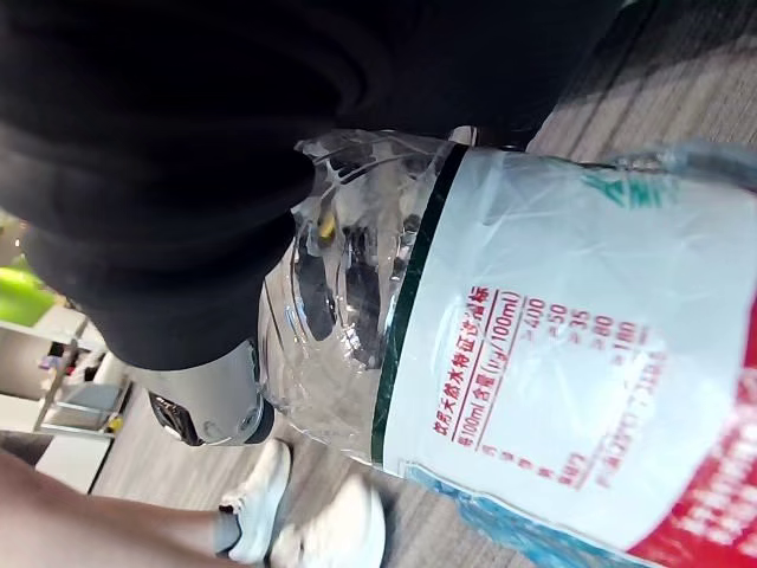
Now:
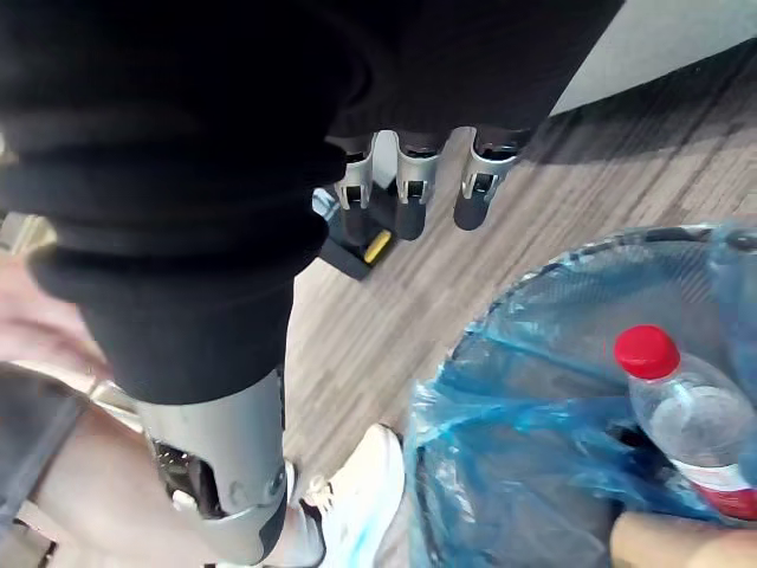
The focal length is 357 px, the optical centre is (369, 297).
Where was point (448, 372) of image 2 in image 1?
hidden
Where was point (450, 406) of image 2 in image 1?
hidden
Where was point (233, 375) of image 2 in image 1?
on the gripper
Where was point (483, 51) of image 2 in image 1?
on the gripper
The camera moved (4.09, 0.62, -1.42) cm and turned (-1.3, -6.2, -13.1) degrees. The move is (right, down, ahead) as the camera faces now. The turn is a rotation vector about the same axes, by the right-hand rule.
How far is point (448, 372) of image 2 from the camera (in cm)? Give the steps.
Same point in image 1: hidden, so can't triangulate
Depth ≈ 30.3 cm
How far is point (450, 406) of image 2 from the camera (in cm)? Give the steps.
Same point in image 1: hidden, so can't triangulate
Depth ≈ 29.4 cm
